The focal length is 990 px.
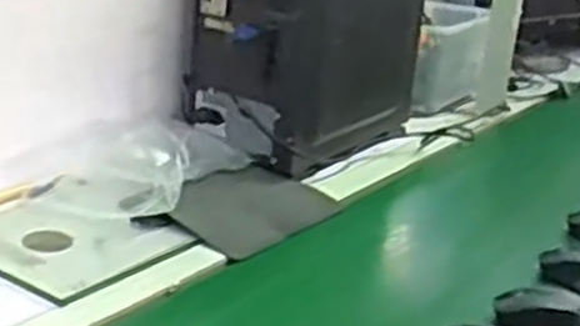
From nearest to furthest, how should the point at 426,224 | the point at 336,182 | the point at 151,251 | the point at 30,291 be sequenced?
the point at 30,291 → the point at 151,251 → the point at 336,182 → the point at 426,224

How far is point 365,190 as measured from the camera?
1.432m

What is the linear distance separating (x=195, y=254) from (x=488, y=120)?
0.766 meters

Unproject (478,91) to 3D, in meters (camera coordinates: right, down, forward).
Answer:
(0.340, -0.130, 1.831)

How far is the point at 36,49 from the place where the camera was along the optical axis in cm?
119.3

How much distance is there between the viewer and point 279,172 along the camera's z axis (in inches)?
52.50

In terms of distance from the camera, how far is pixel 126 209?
1191 millimetres

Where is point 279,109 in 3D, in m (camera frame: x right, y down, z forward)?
(-0.014, -0.071, 1.309)

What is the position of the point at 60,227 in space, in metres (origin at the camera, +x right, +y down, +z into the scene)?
(-0.265, 0.076, 1.133)

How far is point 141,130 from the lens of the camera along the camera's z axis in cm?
131.7

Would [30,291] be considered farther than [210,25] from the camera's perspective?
No

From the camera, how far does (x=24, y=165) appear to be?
1222 millimetres

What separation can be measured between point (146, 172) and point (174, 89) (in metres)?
0.194

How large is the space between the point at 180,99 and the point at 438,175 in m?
0.493

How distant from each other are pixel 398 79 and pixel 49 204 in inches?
23.96

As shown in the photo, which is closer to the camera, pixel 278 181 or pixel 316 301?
pixel 316 301

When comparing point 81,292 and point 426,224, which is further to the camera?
point 426,224

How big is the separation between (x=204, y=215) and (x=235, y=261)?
71mm

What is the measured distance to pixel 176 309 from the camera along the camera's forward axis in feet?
3.351

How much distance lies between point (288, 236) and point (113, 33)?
0.357m

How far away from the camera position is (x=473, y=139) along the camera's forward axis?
152.6cm

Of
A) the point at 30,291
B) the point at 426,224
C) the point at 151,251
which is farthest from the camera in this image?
the point at 426,224

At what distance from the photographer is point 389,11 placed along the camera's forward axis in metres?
1.391
